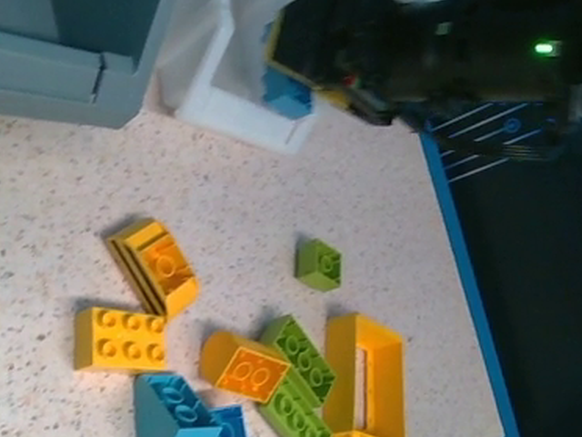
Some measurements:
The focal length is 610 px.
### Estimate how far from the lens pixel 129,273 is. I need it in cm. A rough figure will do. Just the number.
36

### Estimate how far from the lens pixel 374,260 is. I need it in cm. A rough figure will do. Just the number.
60

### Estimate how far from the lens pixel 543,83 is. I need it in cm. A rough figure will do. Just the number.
31

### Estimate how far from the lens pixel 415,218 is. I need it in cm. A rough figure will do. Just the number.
69

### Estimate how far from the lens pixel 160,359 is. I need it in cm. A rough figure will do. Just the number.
34

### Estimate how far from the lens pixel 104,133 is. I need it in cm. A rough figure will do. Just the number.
39

